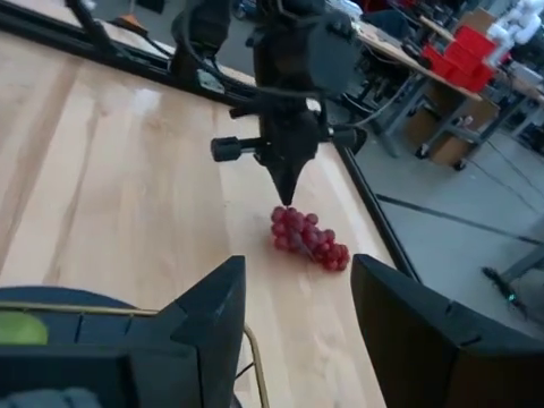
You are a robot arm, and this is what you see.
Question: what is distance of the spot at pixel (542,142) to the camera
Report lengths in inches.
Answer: 176.7 in

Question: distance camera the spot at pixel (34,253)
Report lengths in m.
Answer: 0.348 m

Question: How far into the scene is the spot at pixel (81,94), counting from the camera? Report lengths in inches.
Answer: 21.6 in

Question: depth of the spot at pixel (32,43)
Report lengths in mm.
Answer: 583 mm

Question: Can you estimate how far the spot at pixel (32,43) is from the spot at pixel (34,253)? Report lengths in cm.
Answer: 42.0 cm

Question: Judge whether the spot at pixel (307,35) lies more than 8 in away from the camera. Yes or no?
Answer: Yes

